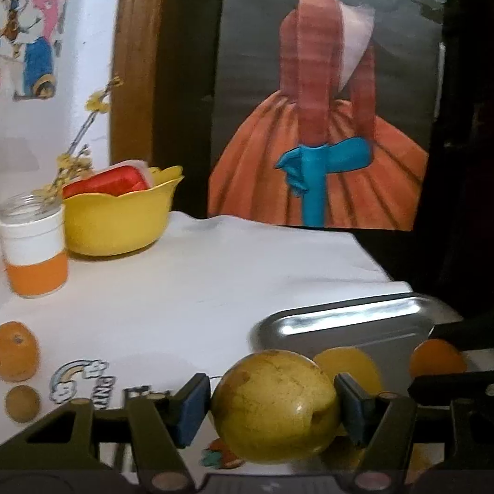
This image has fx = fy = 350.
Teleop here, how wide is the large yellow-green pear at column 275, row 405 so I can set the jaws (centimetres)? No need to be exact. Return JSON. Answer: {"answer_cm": 5}
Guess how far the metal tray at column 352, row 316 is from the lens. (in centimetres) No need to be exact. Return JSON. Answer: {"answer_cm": 34}
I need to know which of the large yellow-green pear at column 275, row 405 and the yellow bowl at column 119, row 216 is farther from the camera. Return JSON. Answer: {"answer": "yellow bowl"}
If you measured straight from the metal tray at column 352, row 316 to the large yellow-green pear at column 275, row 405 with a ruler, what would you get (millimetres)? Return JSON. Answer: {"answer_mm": 226}
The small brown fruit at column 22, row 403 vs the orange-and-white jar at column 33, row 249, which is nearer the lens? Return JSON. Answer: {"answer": "small brown fruit"}
